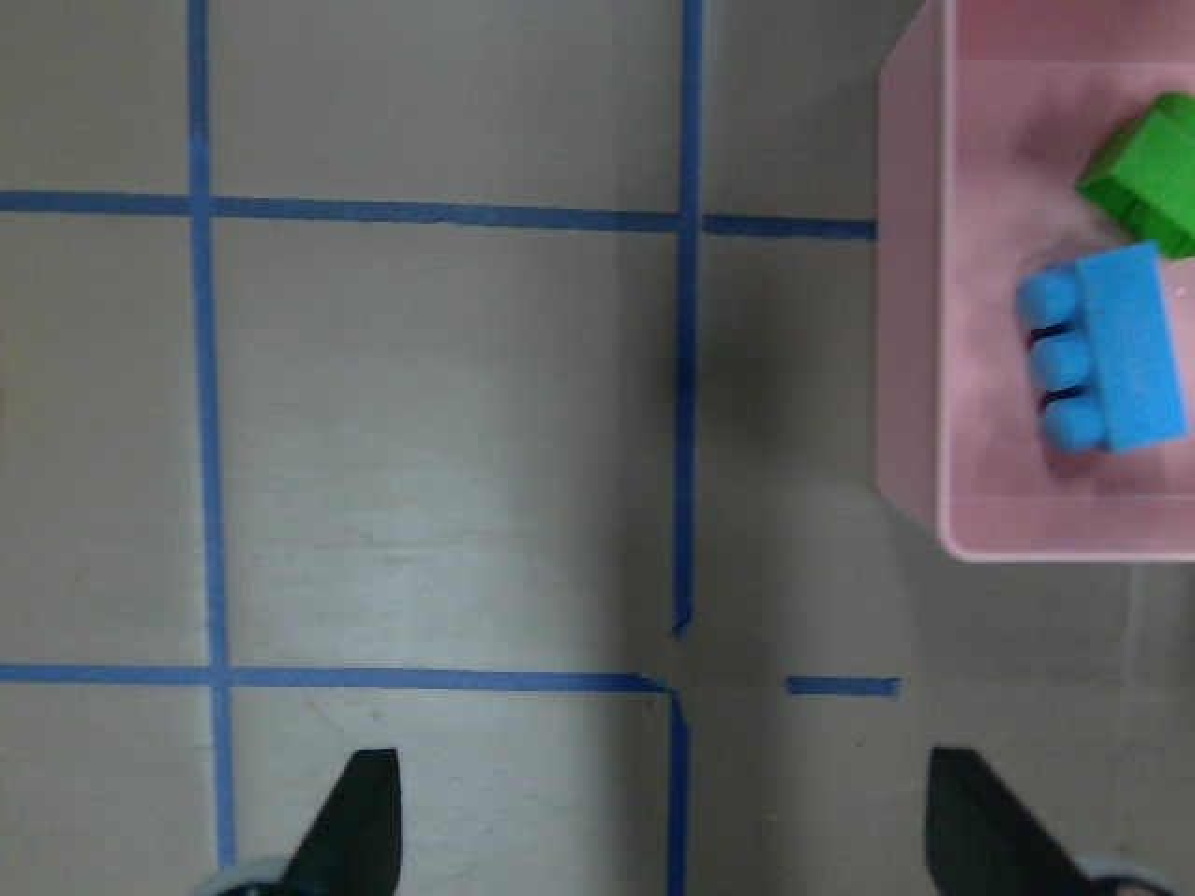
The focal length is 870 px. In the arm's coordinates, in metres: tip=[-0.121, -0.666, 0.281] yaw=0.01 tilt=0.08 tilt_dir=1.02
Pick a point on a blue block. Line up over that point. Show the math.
Blue block: at (1106, 353)
Spot straight below the gripper: (608, 536)
Gap right in the image: about 0.234 m
Gap up in the image: about 0.087 m
Image right, in the arm's axes = (cos(yaw), sin(yaw)) = (cos(0.01), sin(0.01)) = (1.000, 0.010)
Image up, in the arm's axes = (-sin(yaw), cos(yaw)) = (-0.010, 1.000)
Move = gap right * image right + gap up * image up = 0.234 * (1.000, 0.010) + 0.087 * (-0.010, 1.000) = (0.233, 0.089) m
Goal = tip + move = (-0.121, -0.666) + (0.233, 0.089) = (0.112, -0.577) m
Length of the move = sqrt(0.233^2 + 0.089^2) = 0.249 m
Lined up to begin with (within 0.02 m)? 0.249 >= 0.02, so no
